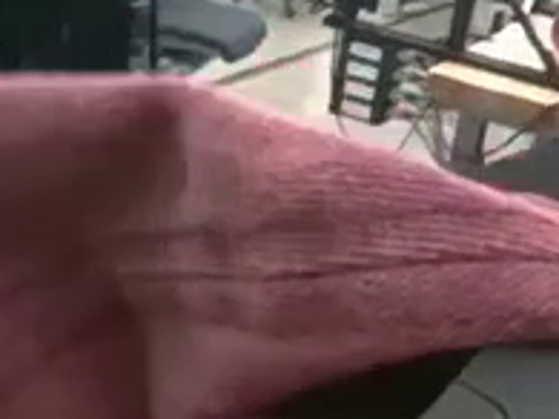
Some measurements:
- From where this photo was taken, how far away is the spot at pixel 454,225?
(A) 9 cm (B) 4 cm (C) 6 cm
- A
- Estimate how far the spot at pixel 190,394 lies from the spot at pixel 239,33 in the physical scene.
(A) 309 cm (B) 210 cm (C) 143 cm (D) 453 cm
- A
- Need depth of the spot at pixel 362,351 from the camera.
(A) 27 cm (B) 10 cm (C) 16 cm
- B
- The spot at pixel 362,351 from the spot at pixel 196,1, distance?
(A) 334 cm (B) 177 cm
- A
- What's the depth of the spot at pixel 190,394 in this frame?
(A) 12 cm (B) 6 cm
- A
